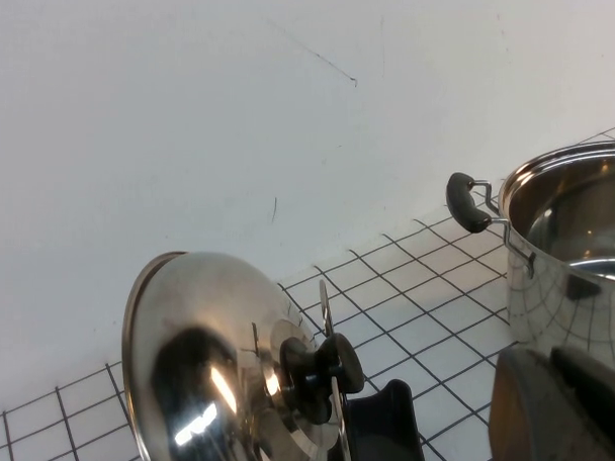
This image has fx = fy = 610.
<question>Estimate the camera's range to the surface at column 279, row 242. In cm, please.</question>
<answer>69.0 cm.</answer>
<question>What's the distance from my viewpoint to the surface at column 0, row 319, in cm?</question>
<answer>56.4 cm.</answer>
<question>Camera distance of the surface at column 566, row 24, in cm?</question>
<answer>76.4 cm.</answer>
